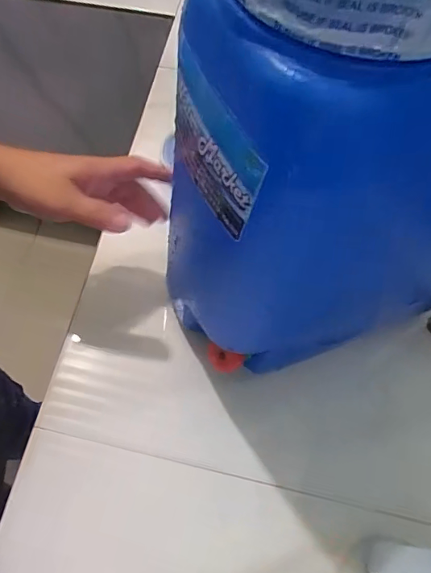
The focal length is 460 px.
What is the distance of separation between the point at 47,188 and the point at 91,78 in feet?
2.321

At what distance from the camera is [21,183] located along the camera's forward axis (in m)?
0.389

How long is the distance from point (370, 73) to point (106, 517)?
0.444 meters

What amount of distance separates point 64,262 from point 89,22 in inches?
30.20

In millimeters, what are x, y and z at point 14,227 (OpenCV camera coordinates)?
(-723, -214, 1557)

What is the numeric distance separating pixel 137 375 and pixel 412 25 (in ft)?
1.394

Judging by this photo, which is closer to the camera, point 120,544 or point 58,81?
point 120,544

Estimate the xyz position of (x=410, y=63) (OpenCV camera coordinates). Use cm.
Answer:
(7.4, -8.6, 18.4)

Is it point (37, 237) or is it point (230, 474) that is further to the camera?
point (37, 237)

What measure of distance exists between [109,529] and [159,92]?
643mm

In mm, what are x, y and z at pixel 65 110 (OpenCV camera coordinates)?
(-362, -426, 1051)

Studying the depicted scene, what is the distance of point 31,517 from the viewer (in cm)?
43.9

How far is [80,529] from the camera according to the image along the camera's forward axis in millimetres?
442

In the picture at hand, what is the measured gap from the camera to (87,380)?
50.7 centimetres

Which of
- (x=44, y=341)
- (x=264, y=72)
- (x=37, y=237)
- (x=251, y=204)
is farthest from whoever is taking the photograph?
(x=37, y=237)

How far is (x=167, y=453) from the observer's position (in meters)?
0.479

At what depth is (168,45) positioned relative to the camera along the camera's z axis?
0.836 m

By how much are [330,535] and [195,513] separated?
0.129 metres

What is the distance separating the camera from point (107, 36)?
2.847ft

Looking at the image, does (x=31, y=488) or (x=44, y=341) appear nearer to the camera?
(x=31, y=488)

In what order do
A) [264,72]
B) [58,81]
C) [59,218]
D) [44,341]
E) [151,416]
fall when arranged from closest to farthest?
1. [264,72]
2. [59,218]
3. [151,416]
4. [58,81]
5. [44,341]

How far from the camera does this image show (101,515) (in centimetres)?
45.0

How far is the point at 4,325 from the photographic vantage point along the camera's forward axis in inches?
48.78
